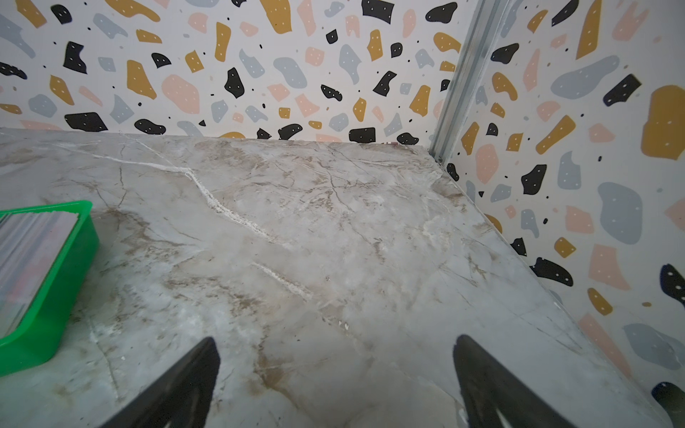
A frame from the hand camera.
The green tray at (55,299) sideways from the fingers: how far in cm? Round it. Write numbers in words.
Left by nineteen centimetres

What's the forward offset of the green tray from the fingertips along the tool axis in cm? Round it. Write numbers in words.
Six centimetres

